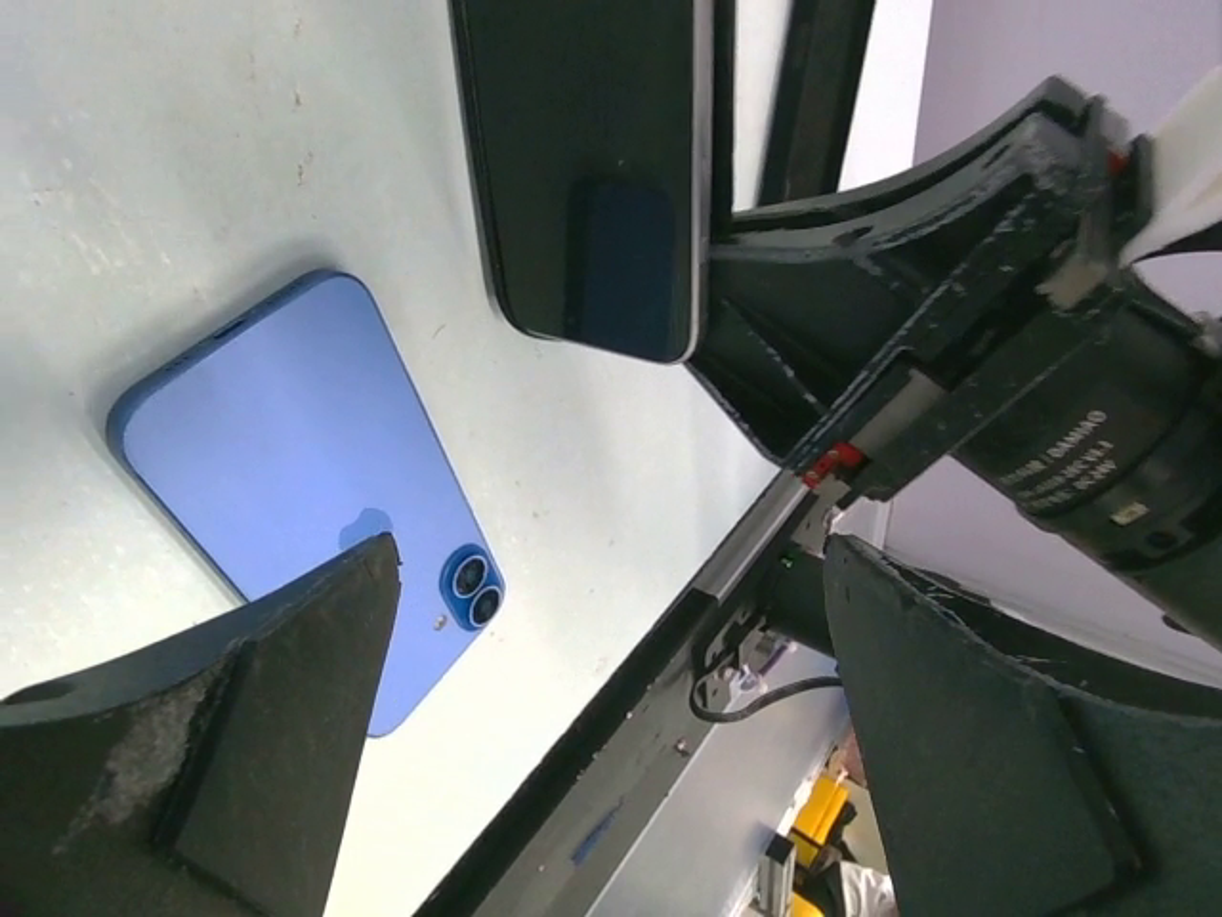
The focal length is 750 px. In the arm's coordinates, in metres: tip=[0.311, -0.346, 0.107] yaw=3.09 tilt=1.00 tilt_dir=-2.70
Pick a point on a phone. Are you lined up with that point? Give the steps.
Phone: at (281, 440)
Spot straight below the gripper: (325, 437)
Gap right in the picture ≈ -0.011 m
Gap up in the picture ≈ 0.003 m
Picture right, in the arm's axes = (cos(yaw), sin(yaw)) = (cos(3.09), sin(3.09)) = (-0.999, 0.052)
Picture up, in the arm's axes = (-sin(yaw), cos(yaw)) = (-0.052, -0.999)
Move = gap right * picture right + gap up * picture up = -0.011 * (-0.999, 0.052) + 0.003 * (-0.052, -0.999) = (0.011, -0.004) m
Goal = tip + move = (0.311, -0.346) + (0.011, -0.004) = (0.322, -0.350) m
Distance to move = sqrt(0.011^2 + (-0.004)^2) = 0.012 m
Lined up (within 0.02 m)? 0.012 < 0.02, so yes
